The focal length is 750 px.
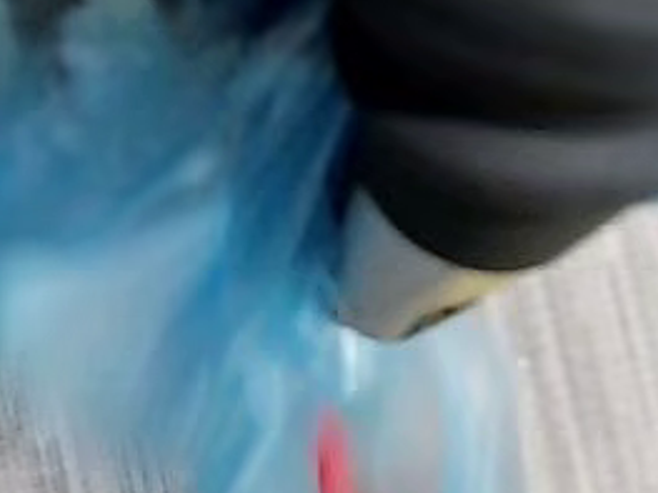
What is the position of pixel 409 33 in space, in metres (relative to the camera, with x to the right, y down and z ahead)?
(0.006, -0.017, 0.064)

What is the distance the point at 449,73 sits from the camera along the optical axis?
6.6 centimetres

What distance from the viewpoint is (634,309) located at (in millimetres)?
989

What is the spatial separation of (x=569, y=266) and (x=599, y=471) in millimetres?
236

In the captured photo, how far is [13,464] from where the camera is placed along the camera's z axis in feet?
1.874

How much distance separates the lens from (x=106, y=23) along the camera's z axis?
9.7cm

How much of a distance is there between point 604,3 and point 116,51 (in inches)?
2.55

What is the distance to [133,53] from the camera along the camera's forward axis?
3.95 inches

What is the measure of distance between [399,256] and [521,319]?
0.812 meters

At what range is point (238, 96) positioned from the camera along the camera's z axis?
104 mm

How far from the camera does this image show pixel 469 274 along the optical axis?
0.307 ft

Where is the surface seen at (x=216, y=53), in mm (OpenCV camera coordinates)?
(-15, -26, 100)

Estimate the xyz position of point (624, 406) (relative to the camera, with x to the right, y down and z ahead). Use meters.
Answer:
(0.343, 0.189, 0.956)

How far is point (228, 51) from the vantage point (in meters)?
0.099

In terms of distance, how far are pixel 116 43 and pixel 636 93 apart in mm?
65

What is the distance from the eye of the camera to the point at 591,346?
936mm
